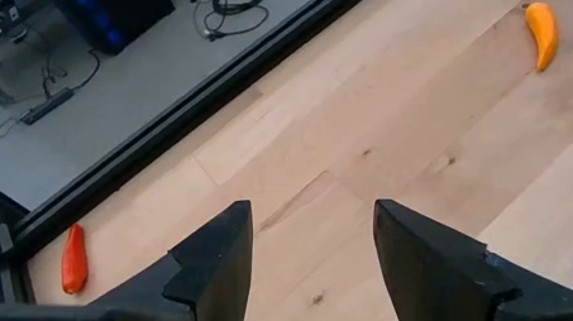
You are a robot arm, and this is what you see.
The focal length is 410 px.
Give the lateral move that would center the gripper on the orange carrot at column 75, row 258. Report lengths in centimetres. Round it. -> left: 15 cm
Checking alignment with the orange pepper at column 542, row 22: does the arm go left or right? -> right
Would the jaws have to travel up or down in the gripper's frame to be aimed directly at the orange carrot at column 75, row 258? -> down
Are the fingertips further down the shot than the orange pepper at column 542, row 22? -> yes
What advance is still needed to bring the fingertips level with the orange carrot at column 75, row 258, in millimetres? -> roughly 143 mm
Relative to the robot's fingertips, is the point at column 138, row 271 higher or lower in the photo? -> lower
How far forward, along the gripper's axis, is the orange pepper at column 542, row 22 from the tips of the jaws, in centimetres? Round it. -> roughly 18 cm
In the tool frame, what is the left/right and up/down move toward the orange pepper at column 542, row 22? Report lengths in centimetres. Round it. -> right: 16 cm; up: 5 cm
